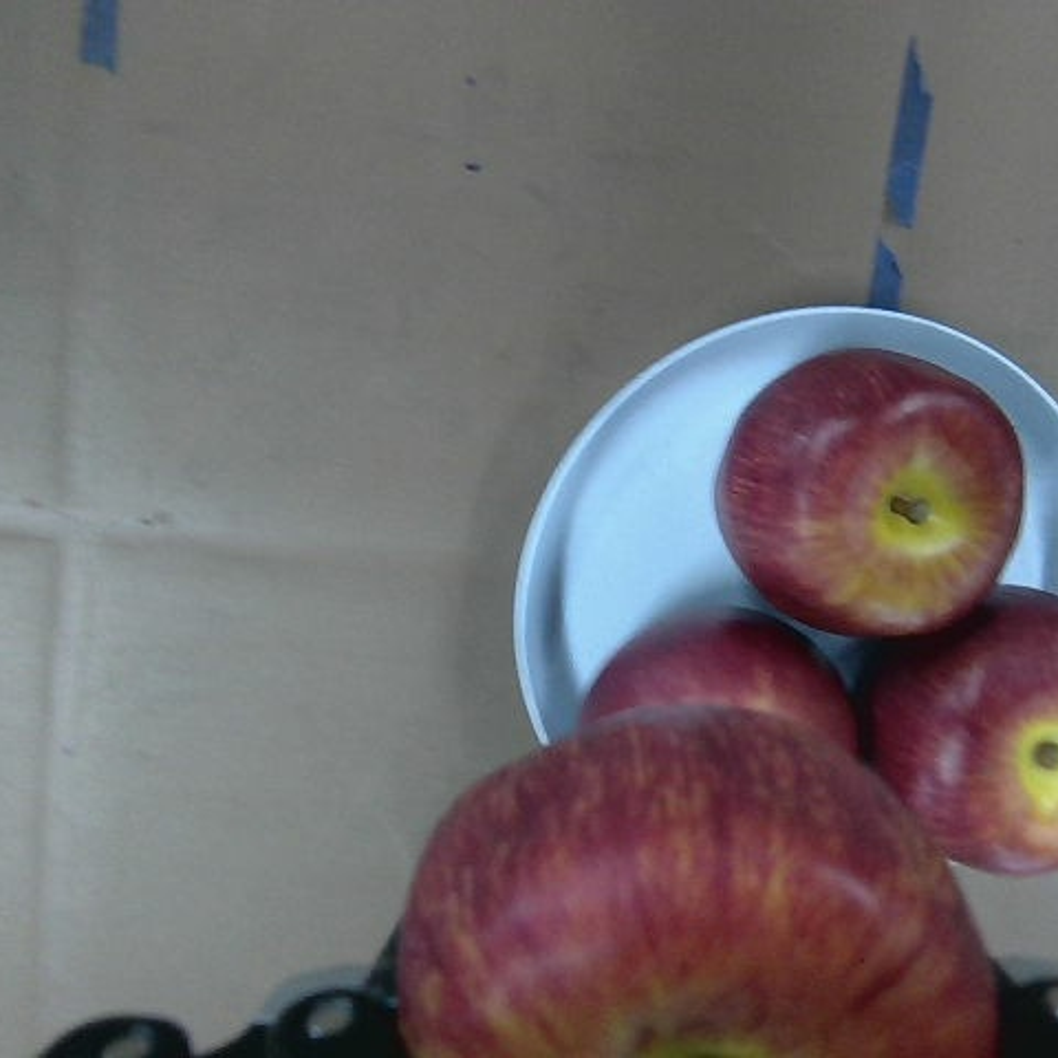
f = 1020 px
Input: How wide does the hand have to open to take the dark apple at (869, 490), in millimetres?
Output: approximately 74 millimetres
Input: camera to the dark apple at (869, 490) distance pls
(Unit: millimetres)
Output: approximately 246 millimetres
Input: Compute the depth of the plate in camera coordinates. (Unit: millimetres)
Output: approximately 309 millimetres
